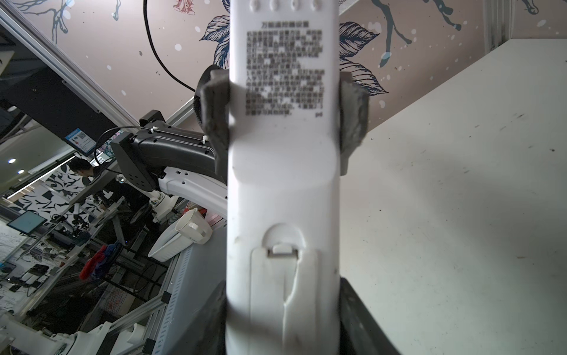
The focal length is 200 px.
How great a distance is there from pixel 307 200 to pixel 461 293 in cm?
34.4

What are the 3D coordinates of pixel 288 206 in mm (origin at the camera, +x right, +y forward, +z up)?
(2, 73, -11)

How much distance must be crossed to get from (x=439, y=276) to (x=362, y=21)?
590 mm

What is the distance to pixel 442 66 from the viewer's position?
0.62 meters

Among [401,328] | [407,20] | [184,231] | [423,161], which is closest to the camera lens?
[401,328]

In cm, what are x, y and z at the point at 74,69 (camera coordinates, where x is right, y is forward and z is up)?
(-54.2, 51.9, 25.5)

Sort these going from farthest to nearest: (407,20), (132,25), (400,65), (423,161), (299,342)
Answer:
(400,65), (407,20), (132,25), (423,161), (299,342)

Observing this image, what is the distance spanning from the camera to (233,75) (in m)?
0.07

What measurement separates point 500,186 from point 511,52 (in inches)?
16.44

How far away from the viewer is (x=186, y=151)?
290mm

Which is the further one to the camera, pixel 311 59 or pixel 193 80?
pixel 193 80

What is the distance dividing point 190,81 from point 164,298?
2.082ft

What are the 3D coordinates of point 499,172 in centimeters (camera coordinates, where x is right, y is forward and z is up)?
(37.5, 34.4, 0.2)

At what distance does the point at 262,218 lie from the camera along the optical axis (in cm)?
7.3

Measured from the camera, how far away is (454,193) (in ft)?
1.20

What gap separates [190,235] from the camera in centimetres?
69.8

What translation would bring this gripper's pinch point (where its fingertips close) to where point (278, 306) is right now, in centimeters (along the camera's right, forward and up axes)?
(-0.1, -2.3, 0.6)

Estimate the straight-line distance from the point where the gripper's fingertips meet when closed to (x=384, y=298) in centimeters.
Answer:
31.3

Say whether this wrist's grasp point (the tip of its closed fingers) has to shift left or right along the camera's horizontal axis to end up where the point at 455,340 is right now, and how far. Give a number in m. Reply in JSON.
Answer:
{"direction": "right", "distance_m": 0.219}

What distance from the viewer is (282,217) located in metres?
0.07

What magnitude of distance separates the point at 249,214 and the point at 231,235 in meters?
0.01

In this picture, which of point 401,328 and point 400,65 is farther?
point 400,65

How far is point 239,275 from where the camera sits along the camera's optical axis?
73mm

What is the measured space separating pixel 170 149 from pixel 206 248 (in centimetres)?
51.7

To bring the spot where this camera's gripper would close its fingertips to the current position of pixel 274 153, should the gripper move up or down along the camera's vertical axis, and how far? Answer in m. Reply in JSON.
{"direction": "up", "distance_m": 0.057}

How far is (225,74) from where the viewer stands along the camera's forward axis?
0.08 metres

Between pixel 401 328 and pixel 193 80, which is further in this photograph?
pixel 193 80
